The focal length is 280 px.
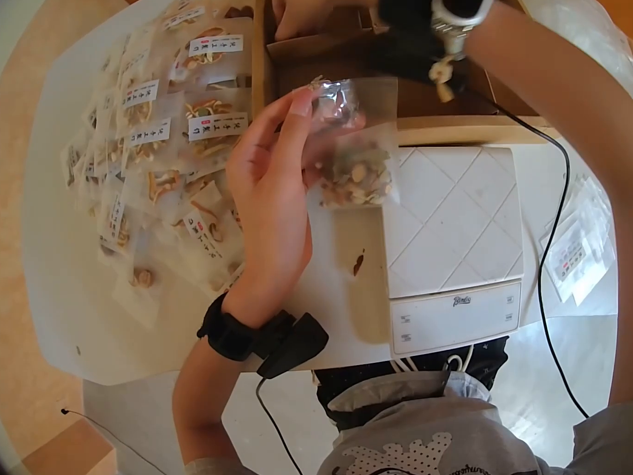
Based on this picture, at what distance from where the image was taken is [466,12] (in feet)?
0.270

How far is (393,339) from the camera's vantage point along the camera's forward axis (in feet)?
0.738

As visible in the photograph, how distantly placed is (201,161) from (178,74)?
0.286 ft

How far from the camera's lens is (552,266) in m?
0.224

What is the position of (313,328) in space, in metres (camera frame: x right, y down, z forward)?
(-0.004, 0.072, 0.220)

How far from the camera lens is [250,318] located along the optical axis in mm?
183

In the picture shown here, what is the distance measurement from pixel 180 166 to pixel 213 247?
0.073m

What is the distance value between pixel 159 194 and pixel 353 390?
36.2 cm

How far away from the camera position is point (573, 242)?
0.716 ft

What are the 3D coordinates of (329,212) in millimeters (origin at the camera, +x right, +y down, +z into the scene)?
(12, -22, 250)

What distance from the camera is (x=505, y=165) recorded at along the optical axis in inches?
8.06

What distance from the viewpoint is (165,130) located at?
204 mm

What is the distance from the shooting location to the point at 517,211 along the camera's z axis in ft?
0.669

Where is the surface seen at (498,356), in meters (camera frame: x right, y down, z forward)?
(0.309, 0.215, 0.389)

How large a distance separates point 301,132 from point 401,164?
0.312ft

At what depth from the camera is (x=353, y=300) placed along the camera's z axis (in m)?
0.248

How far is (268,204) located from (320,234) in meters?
0.100
